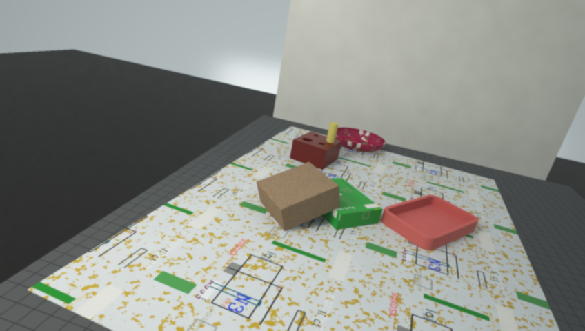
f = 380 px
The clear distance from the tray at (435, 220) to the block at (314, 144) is 5.8 inches.
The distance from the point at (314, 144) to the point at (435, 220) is 8.5 inches.
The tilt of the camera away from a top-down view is 68 deg.
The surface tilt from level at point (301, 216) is 90 deg.
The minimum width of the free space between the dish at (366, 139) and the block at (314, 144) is 2.2 inches.
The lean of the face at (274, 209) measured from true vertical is 18 deg.
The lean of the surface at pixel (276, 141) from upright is 90 deg.
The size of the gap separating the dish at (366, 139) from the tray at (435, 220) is 7.4 inches.
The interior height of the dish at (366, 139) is 0.6 inches.
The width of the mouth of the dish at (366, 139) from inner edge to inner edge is 4.1 inches.
